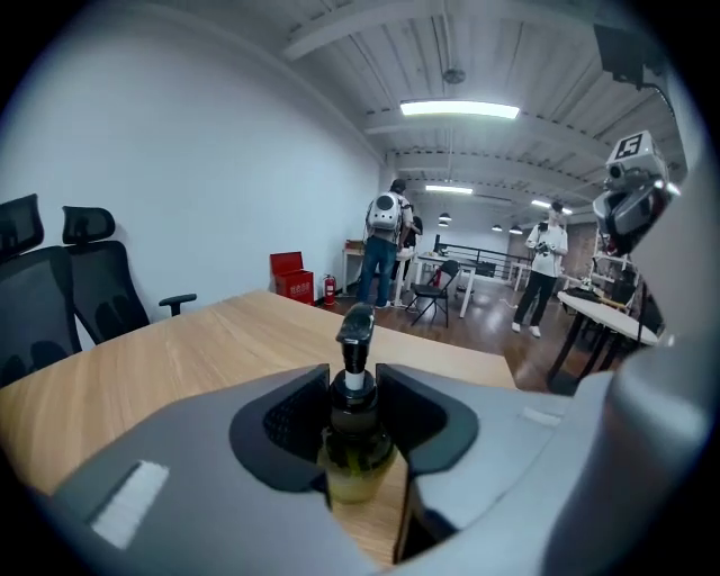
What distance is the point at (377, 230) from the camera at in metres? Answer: about 1.63 m
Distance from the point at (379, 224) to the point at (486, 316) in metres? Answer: about 1.61 m
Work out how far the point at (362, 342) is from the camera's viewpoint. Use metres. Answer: about 0.07 m
